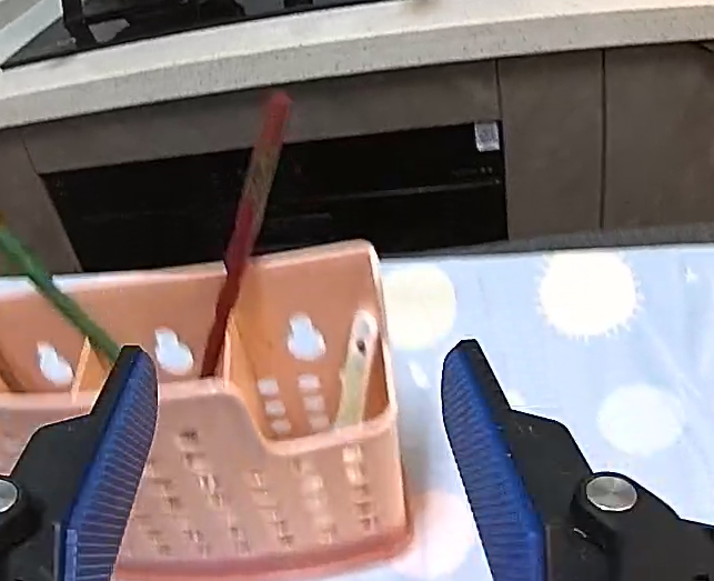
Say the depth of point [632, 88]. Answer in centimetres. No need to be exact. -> Roughly 69 cm.
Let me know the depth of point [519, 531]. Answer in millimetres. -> Somewhere near 84 mm.
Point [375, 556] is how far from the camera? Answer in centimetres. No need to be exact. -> I'd say 31 cm.
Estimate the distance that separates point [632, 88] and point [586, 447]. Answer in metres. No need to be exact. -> About 0.50 m.
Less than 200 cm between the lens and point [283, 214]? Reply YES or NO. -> YES
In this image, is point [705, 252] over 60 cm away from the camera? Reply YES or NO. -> NO
